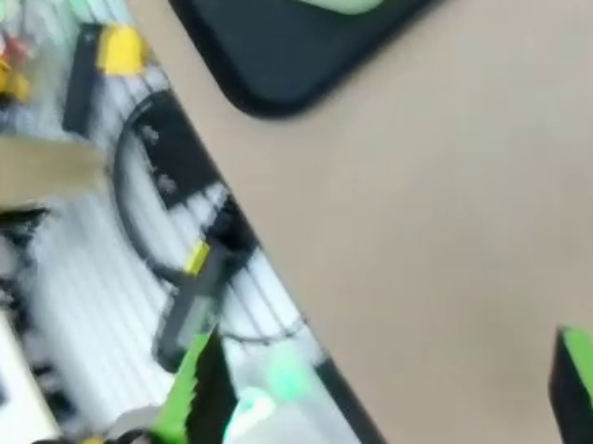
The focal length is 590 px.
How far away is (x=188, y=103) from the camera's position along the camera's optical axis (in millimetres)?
476

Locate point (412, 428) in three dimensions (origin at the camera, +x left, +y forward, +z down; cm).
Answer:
(-8.1, 40.9, 15.2)

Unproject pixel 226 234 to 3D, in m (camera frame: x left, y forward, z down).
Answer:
(0.073, 0.609, 0.013)

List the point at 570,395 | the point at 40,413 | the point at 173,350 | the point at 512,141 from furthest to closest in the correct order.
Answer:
the point at 40,413 → the point at 173,350 → the point at 512,141 → the point at 570,395

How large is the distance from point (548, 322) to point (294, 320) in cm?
31.0

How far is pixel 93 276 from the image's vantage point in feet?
2.50

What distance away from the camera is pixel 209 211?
65.0cm

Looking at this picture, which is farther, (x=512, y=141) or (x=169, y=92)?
(x=169, y=92)

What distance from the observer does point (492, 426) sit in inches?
14.90

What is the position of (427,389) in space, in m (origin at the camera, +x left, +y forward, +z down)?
(-0.089, 0.401, 0.119)

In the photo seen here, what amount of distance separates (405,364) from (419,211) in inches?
4.35

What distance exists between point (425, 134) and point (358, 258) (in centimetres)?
9.9

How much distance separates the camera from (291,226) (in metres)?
0.44

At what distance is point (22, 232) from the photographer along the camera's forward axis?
780 millimetres

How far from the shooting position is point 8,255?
81.7 cm

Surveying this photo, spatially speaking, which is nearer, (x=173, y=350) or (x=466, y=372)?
(x=466, y=372)

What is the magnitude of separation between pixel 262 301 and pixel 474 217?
0.32 meters

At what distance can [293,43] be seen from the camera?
0.42 m

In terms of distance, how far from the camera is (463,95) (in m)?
0.36

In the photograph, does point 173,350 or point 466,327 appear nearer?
point 466,327

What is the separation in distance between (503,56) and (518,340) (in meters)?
0.19

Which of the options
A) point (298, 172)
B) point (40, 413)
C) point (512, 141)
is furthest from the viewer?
point (40, 413)

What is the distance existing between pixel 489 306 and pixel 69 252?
60.6 cm
